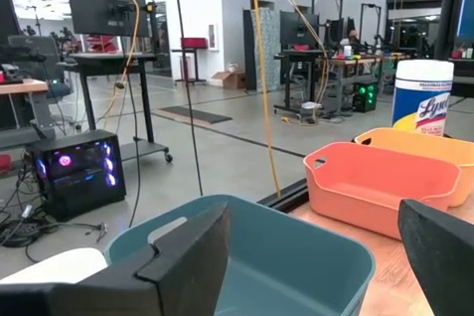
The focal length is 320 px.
gripper pushed 100 mm where it points... still short of the teal bin at <290, 270>? True or false?
true
How far vertically does the teal bin at <290, 270> sit from the gripper's forward line, in the gripper's own frame?
down: 166 mm
My fingers vs the teal bin at <290, 270>: how far apart, left to right?
left: 3 mm
